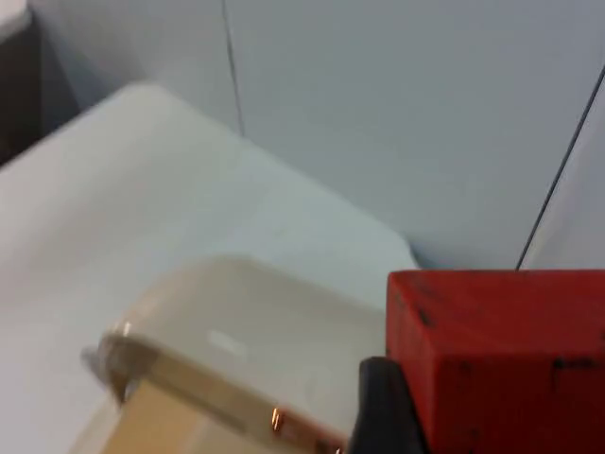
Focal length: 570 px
[INFO] line length the surface at (384, 17) to the surface at (215, 38): 10.5 in.
[INFO] the red block at pixel (500, 331) depth from viewpoint: 3.6 in.
[INFO] the surface at (463, 297) depth value: 4.2 in.
[INFO] closer: the surface at (14, 43) or the surface at (26, 431): The surface at (26, 431).
[INFO] the surface at (215, 38) observed depth: 27.5 in.
[INFO] the surface at (384, 17) depth: 19.9 in.
[INFO] 3D dist the red block at pixel (500, 331) to the surface at (26, 431): 22.8 in.
[INFO] the surface at (92, 349) camera depth: 24.1 in.
